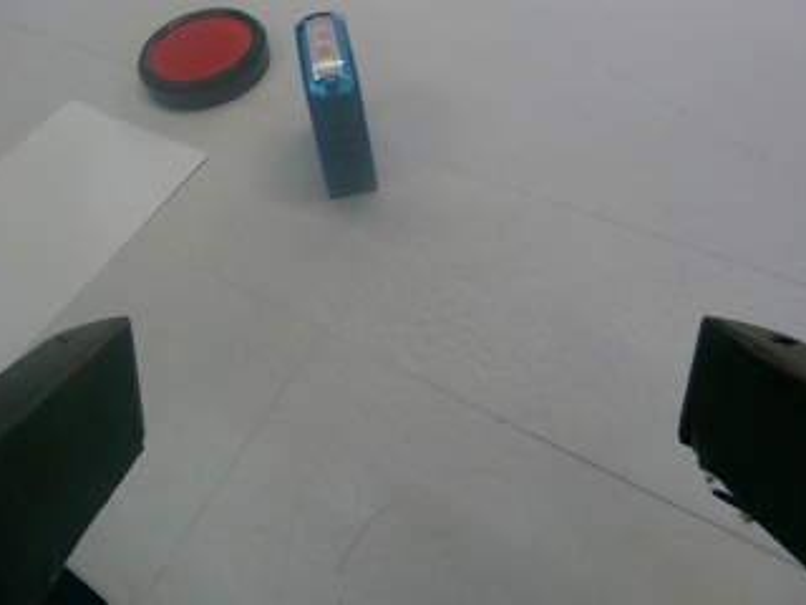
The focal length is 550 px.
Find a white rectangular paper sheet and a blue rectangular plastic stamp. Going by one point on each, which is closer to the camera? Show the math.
White rectangular paper sheet: pixel (3, 265), depth ≈ 24.1 cm
Blue rectangular plastic stamp: pixel (336, 107), depth ≈ 19.5 cm
Compare the depths: 19.5 < 24.1
Closer: blue rectangular plastic stamp
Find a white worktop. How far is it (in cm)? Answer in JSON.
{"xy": [605, 291], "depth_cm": 19.3}
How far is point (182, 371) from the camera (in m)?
0.201
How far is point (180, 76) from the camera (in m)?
0.274
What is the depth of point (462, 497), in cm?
16.5
